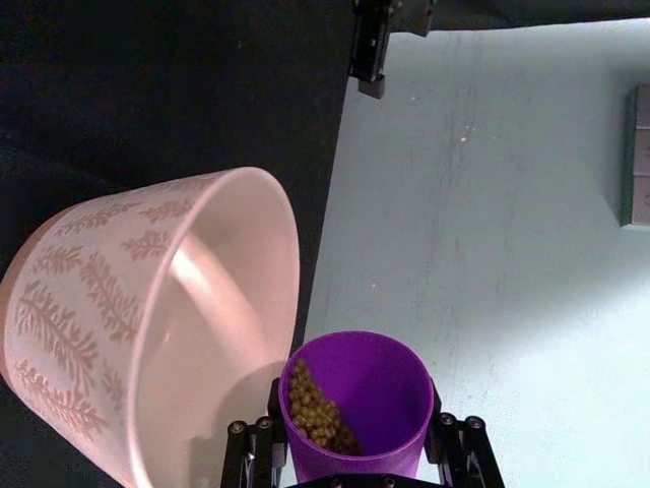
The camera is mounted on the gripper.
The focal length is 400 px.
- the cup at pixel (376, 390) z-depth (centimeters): 16.5
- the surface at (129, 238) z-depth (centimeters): 12.1
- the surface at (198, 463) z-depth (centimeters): 17.7
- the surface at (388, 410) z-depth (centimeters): 16.3
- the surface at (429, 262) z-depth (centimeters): 78.3
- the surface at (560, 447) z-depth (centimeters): 68.0
